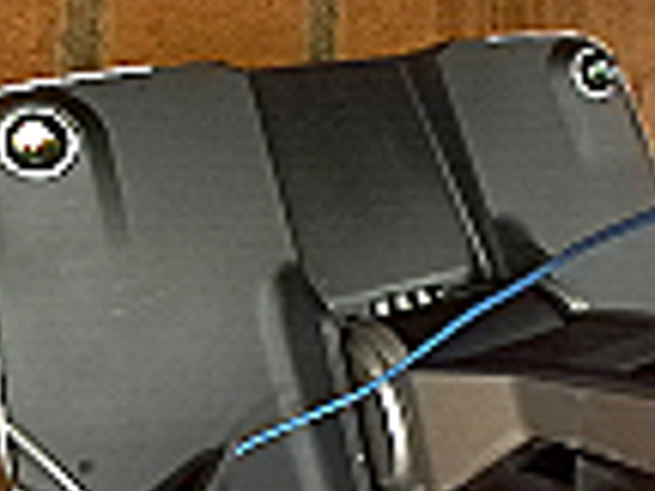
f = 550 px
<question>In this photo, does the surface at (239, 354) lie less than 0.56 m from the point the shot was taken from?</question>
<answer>Yes.</answer>
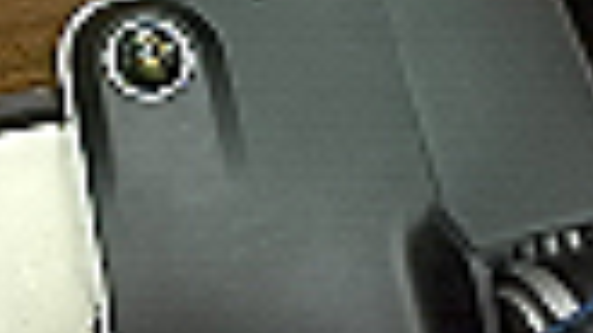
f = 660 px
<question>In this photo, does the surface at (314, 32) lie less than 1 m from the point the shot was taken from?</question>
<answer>Yes.</answer>
